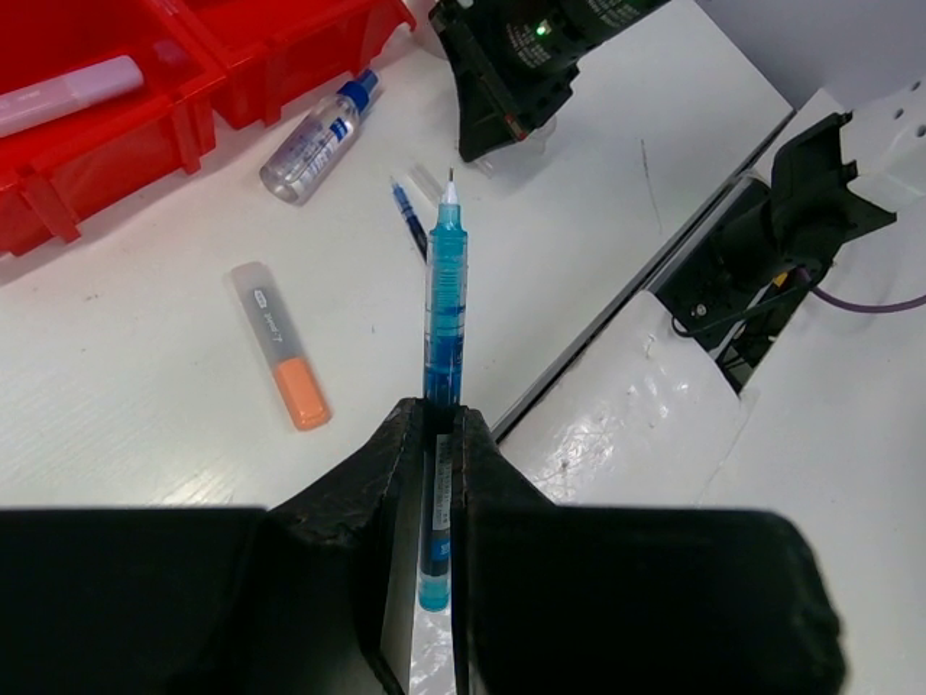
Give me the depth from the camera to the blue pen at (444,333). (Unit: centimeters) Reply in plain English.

The z-distance from the camera to the blue pen at (444,333) is 13.6 cm.

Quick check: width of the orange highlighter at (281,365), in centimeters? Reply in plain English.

The width across the orange highlighter at (281,365) works out to 2.5 cm.

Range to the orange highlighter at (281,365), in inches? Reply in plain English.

The range from the camera to the orange highlighter at (281,365) is 14.3 in.

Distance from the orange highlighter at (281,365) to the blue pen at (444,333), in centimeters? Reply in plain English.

Straight-line distance, the blue pen at (444,333) to the orange highlighter at (281,365): 25.5 cm.

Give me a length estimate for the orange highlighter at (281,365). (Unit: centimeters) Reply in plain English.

In the real world, the longest dimension of the orange highlighter at (281,365) is about 12.1 cm.

